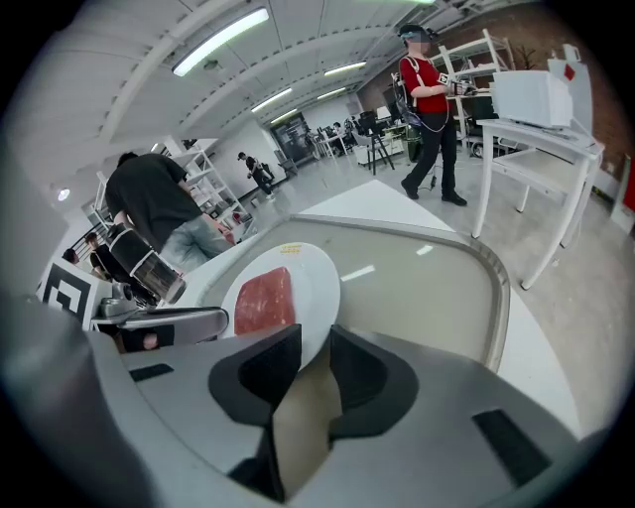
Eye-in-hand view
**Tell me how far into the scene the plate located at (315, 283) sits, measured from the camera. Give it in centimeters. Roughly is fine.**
13 cm

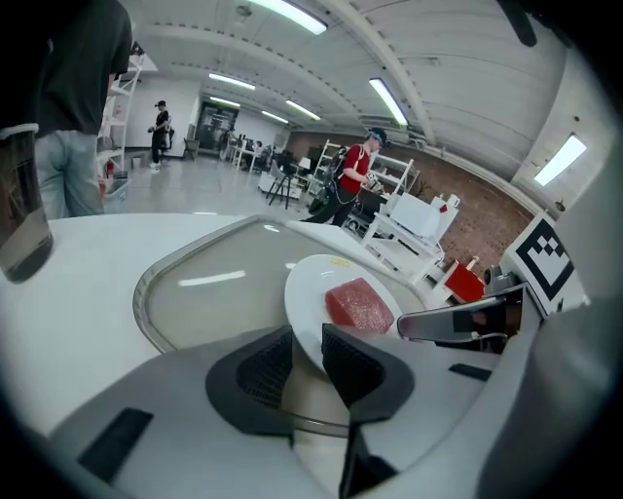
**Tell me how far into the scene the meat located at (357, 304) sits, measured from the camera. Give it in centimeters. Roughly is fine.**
14 cm

